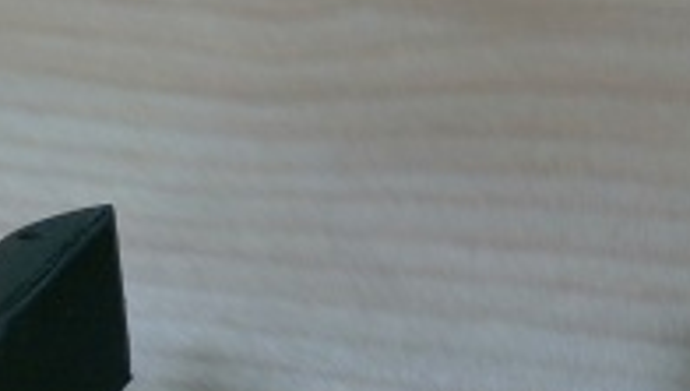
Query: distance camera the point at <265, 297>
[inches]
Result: 4.6 inches
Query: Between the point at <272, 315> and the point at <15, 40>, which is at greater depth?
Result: The point at <15, 40>
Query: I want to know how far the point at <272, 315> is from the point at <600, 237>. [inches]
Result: 2.0 inches
